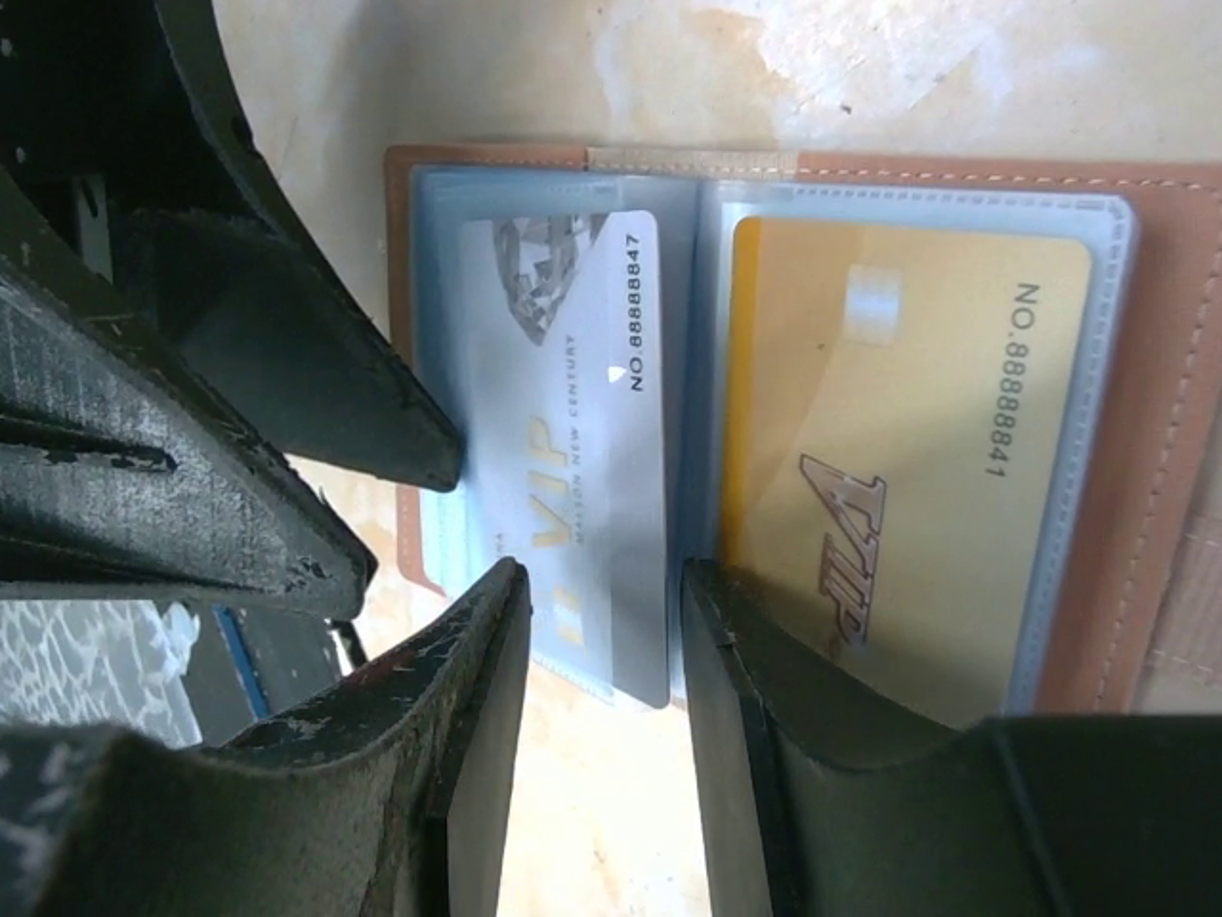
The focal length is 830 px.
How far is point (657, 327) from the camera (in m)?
0.133
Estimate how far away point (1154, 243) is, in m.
0.101
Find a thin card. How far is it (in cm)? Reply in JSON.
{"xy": [902, 325], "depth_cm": 11.5}
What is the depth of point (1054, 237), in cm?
10.2
